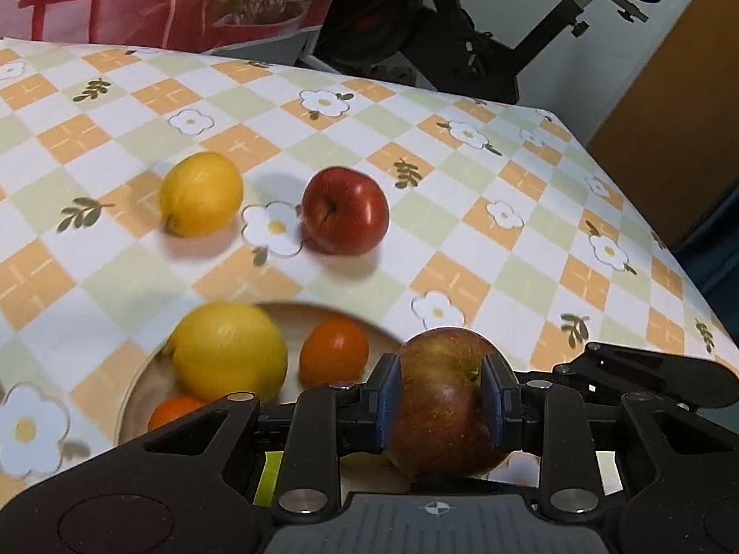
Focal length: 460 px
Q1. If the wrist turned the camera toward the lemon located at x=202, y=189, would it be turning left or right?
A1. Left.

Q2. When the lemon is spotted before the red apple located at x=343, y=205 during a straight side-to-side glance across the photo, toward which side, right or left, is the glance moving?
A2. Right.

